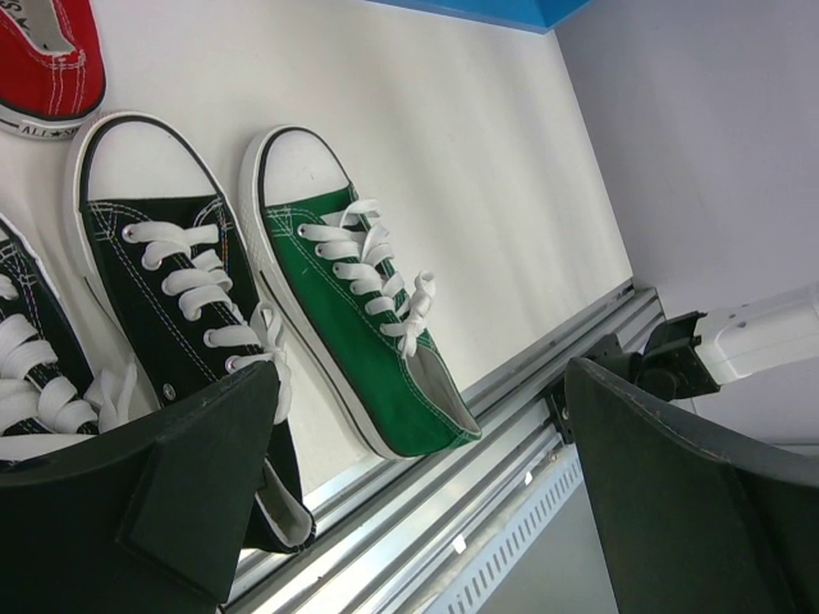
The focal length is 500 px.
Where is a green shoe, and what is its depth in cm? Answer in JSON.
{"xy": [316, 239], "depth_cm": 32.6}
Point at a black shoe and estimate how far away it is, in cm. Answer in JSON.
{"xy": [158, 242], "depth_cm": 24.7}
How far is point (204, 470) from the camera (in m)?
0.101
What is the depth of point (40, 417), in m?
0.186
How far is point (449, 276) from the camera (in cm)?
48.0
